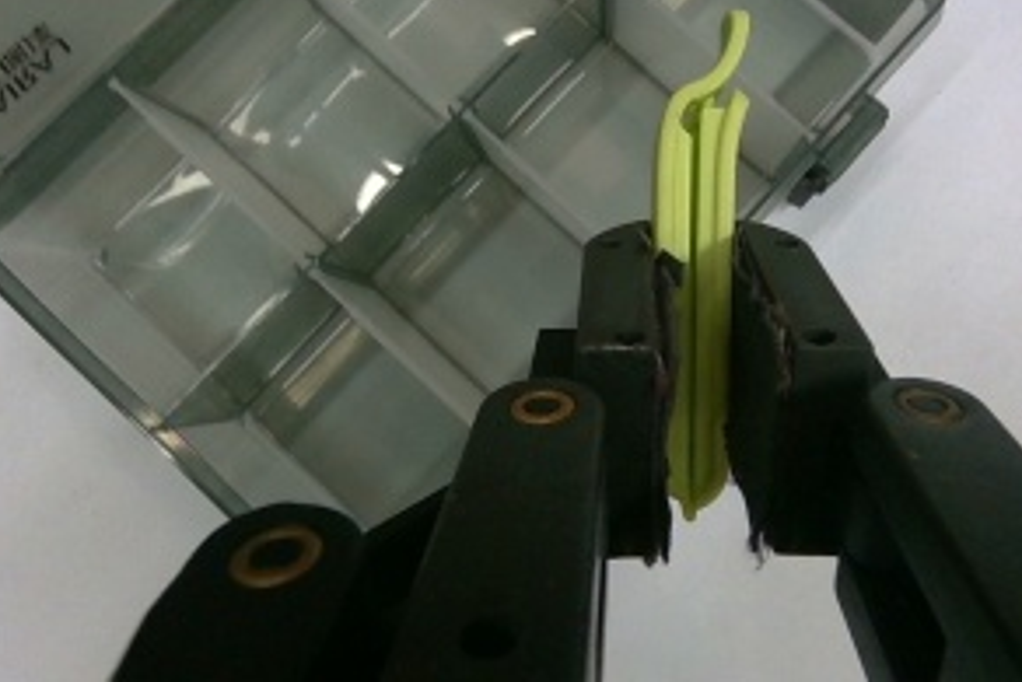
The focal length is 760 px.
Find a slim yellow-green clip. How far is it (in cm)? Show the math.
Location: (698, 138)
Opposite edges: (681, 501), (704, 78)
Size in the image = √((704 - 681)² + (501 - 78)²) = 424 px
True size ≈ 5.1 cm
Distance from the camera = focal length · true size / size in the image = 760 · 5.1 / 424 = 9.1 cm
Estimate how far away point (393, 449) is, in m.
0.20
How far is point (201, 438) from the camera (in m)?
0.17
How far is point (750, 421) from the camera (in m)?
0.08
